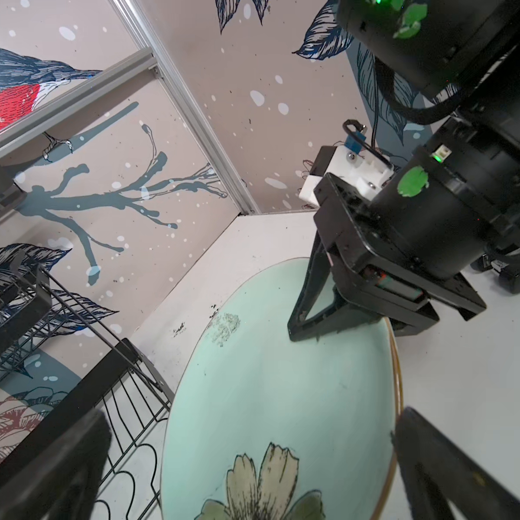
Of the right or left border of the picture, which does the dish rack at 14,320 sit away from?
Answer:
Right
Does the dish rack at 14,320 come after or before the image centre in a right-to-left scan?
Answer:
After
